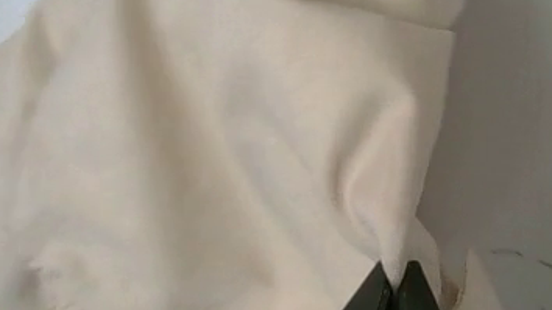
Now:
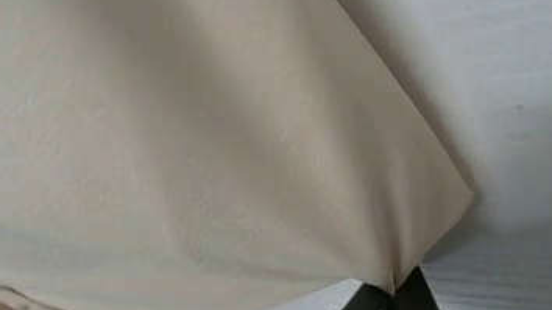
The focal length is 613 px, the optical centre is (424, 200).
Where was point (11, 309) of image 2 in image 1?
out of view
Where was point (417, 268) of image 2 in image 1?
on the gripper
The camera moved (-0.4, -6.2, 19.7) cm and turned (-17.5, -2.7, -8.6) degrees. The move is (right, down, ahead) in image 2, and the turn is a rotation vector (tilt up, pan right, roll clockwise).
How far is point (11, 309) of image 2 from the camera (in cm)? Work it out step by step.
Same point in image 1: out of view, so can't triangulate
Depth ≈ 22.0 cm
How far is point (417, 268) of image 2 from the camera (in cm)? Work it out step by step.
Same point in image 1: it moves with the camera, so can't triangulate
Depth ≈ 13.4 cm
